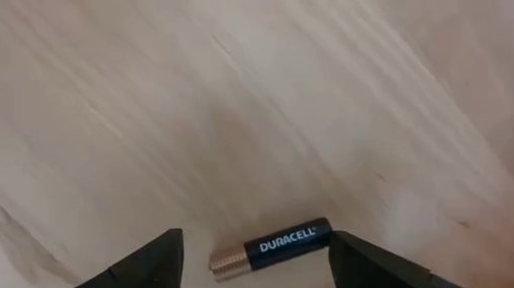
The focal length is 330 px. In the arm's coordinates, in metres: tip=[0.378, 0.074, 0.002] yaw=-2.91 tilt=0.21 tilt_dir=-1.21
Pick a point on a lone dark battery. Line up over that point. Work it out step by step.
Lone dark battery: at (272, 248)
Where the gripper would land: (258, 236)
Gap right in the image ≈ 0.005 m
Gap up in the image ≈ -0.003 m
Image right, in the arm's axes = (cos(yaw), sin(yaw)) = (cos(-2.91), sin(-2.91)) = (-0.973, -0.230)
Image up, in the arm's axes = (-sin(yaw), cos(yaw)) = (0.230, -0.973)
Move = gap right × image right + gap up × image up = 0.005 × (-0.973, -0.230) + (-0.003) × (0.230, -0.973) = (-0.006, 0.002) m
New position = tip + move = (0.378, 0.074) + (-0.006, 0.002) = (0.372, 0.076) m
Length of the move = √((-0.006)² + 0.002²) = 0.006 m
Lined up already (within 0.02 m)? 0.006 < 0.02, so yes
